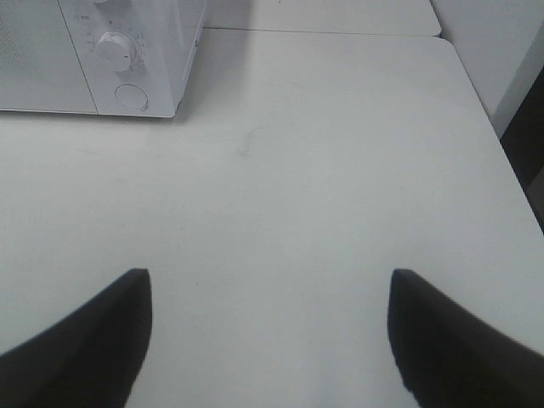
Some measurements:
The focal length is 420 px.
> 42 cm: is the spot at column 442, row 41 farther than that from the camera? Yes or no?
yes
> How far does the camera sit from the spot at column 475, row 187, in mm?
477 mm
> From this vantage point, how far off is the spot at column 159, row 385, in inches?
13.2 in
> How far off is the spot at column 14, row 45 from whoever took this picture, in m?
0.453 m
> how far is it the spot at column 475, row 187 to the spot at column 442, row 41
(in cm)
30.9 cm
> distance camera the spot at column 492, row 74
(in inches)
23.5 in
